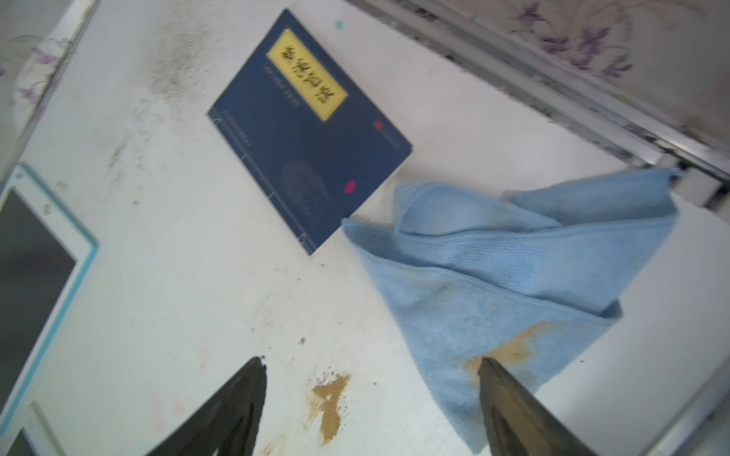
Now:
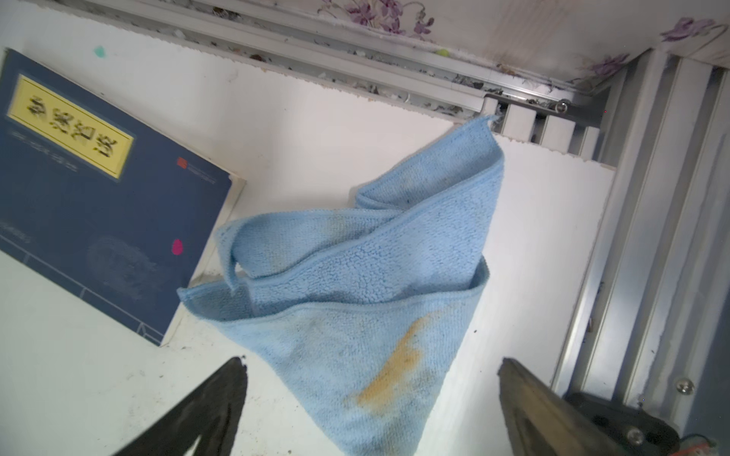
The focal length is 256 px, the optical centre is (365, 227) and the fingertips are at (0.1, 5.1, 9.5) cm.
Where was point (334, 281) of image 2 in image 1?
[479, 260]
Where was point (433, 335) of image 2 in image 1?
[550, 343]
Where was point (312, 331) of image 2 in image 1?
[442, 293]
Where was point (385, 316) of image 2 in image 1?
[519, 306]
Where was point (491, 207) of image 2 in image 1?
[649, 253]
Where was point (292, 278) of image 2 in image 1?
[442, 244]
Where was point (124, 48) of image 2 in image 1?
[356, 25]
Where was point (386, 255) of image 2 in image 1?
[539, 256]
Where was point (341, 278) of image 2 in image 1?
[487, 259]
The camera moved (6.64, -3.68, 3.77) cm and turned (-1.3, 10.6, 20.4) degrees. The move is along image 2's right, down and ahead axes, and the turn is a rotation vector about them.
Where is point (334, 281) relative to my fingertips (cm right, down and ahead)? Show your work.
Same point in image 1: (479, 260)
Lens distortion: small
Without the rotation = (479, 260) rotated by (1.3, -10.6, -20.4) degrees = (430, 221)
Parallax in x = 430 - 334 = 96 px
Pixels from centre = 430 - 365 = 65 px
Depth = (focal length * move right - pixels from centre * move ahead) / parallax = (256 * 6.64 - 65 * 3.77) / 96 = (1699.84 - 245.05) / 96 = 1454.79 / 96 = 15.2 cm
Right of the camera: about -1.8 cm
Down from the camera: about 3.0 cm
From the fingertips = (right, down, depth) - fingertips = (-1.8, 3.0, 15.2) - (0.1, 5.1, 9.5) = (-1.9, -2.1, 5.7) cm
Would closing now pinch that exact spot? no
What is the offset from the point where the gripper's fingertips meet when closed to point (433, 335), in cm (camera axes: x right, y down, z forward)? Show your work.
Same point in image 1: (550, 343)
Lens distortion: small
Without the rotation = (550, 343) rotated by (1.3, -10.6, -20.4) degrees = (509, 268)
Parallax in x = 509 - 433 = 76 px
Pixels from centre = 509 - 365 = 144 px
Depth = (focal length * move right - pixels from centre * move ahead) / parallax = (256 * 6.64 - 144 * 3.77) / 76 = (1699.84 - 542.88) / 76 = 1156.96 / 76 = 15.2 cm
Right of the camera: about 4.1 cm
Down from the camera: about 6.0 cm
From the fingertips = (right, down, depth) - fingertips = (4.1, 6.0, 15.2) - (0.1, 5.1, 9.5) = (4.0, 0.9, 5.7) cm
Would closing now pinch that exact spot? no
